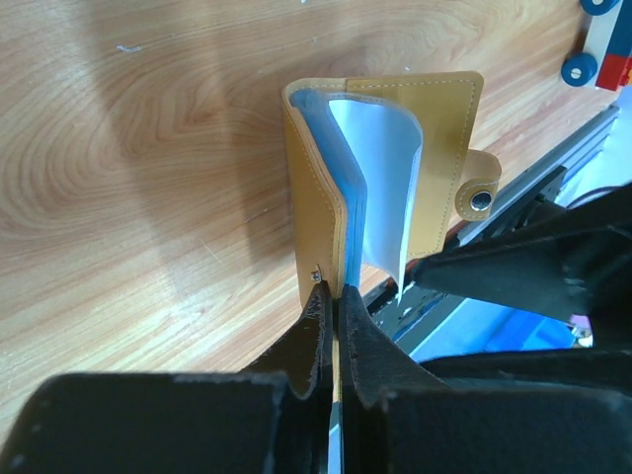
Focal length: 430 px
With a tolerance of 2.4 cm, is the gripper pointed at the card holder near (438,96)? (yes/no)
no

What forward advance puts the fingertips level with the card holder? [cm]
7.7

